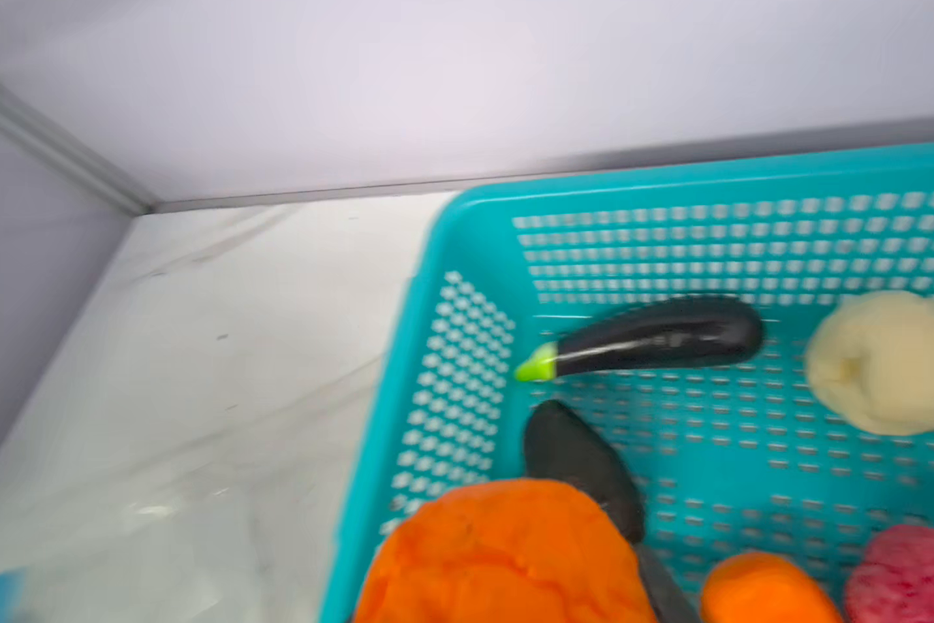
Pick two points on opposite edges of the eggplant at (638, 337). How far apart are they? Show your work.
Physical size ~ 3.6 cm
Edge pixels: (636, 308), (641, 368)
Size in pixels = sqrt((641 - 636)**2 + (368 - 308)**2) = 60 px
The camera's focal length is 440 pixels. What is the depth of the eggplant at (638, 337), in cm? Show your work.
Distance = focal length * physical size / size in pixels = 440 * 3.6 / 60 = 26.4 cm
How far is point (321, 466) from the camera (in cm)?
35.6
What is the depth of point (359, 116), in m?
0.42
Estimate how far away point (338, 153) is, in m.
0.47
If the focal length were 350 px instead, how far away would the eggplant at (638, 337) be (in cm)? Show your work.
Distance = focal length * physical size / size in pixels = 350 * 3.6 / 60 = 21.0 cm
